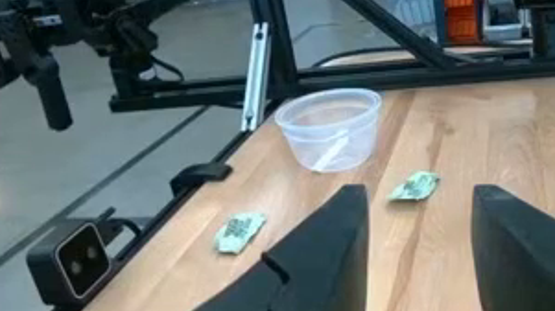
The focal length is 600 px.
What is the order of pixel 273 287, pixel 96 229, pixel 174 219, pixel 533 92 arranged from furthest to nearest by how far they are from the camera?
pixel 533 92
pixel 174 219
pixel 96 229
pixel 273 287

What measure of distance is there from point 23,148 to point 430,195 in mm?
3790

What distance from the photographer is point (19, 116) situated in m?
4.55

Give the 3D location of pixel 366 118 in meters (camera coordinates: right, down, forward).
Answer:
(0.082, -0.034, 0.542)

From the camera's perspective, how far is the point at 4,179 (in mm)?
3436

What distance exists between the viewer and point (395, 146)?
598 mm

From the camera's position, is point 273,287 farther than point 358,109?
No

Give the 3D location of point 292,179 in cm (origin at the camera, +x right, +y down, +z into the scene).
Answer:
(1.6, 2.2, 57.9)

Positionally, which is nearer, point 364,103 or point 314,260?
point 314,260

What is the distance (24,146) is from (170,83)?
326.2cm

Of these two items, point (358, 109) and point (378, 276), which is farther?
point (358, 109)

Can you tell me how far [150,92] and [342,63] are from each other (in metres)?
0.28

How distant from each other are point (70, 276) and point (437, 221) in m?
0.27

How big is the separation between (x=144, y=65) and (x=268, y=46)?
0.22 m

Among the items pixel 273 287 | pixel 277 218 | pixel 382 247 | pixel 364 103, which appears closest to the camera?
pixel 273 287

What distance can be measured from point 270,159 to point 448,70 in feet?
0.86

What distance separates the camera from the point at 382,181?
20.97 inches

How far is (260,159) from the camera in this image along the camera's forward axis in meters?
0.65

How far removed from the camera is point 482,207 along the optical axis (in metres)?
0.10

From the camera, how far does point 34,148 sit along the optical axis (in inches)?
151.57

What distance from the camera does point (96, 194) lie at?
293.9 cm

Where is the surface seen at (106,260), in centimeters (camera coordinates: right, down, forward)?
(-12.6, 7.7, 47.7)

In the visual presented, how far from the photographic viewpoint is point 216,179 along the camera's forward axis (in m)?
0.62
